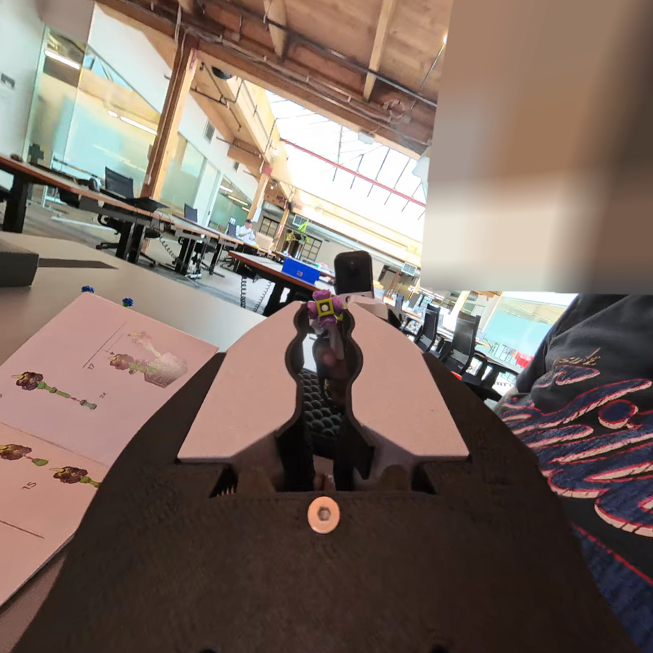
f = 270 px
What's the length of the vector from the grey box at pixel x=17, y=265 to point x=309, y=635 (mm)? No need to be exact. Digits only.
508

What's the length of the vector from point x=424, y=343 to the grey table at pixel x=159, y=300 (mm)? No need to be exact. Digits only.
3161

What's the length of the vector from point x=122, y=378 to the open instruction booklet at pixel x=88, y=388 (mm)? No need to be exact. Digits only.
21

